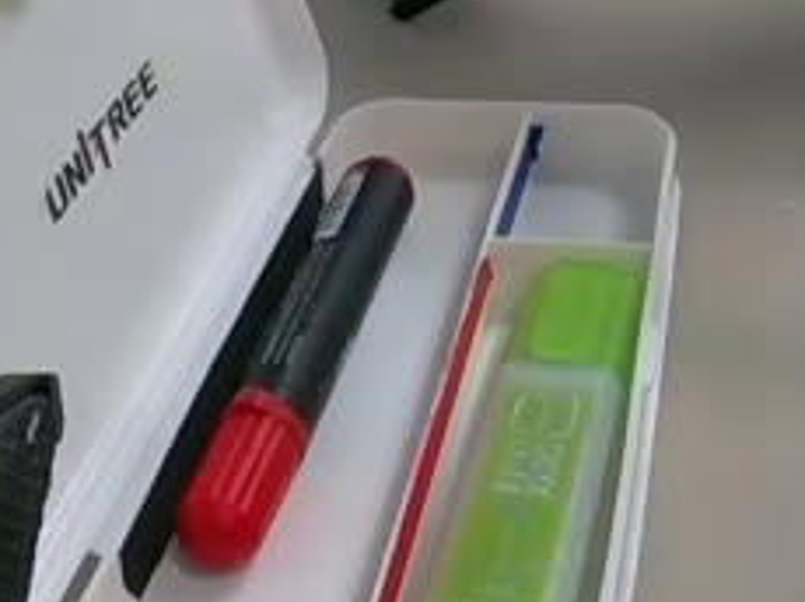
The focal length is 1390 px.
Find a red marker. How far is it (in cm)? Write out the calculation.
Pixel: (257, 442)
Edge pixels: (256, 344), (335, 383)
Size in the image = sqrt((335 - 256)^2 + (383 - 344)^2) = 88 px
Physical size: about 1.8 cm
Distance = focal length * physical size / size in the image = 1390 * 1.8 / 88 = 28.4 cm
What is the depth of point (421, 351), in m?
0.302
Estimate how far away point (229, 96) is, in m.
0.314
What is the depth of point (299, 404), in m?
0.274
